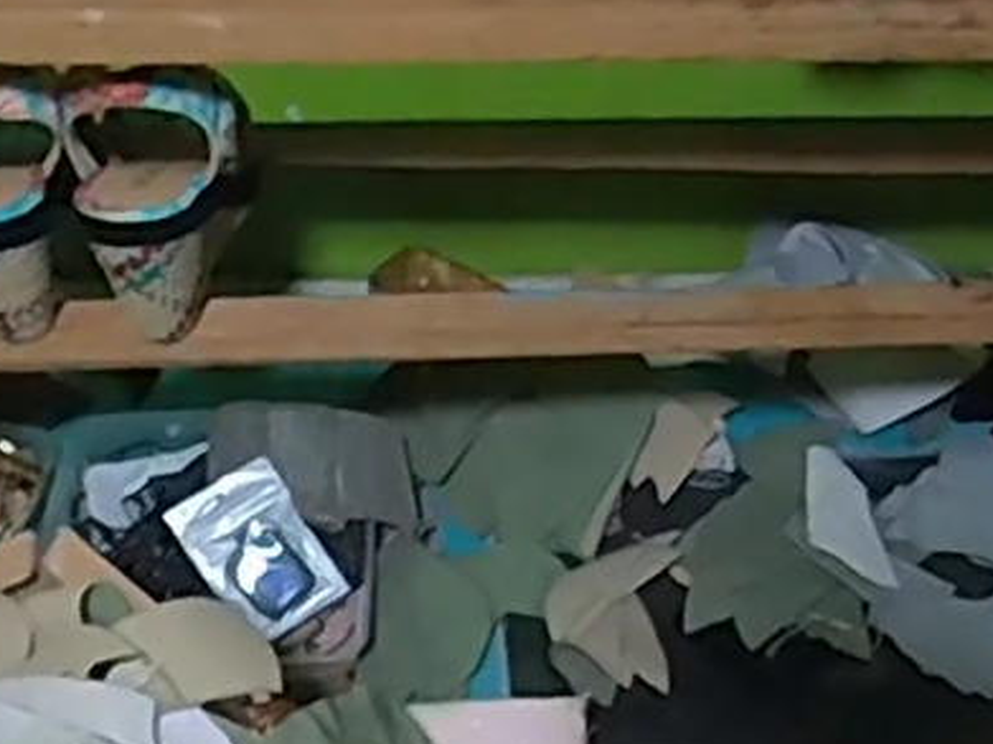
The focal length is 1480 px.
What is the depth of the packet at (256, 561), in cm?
88.7
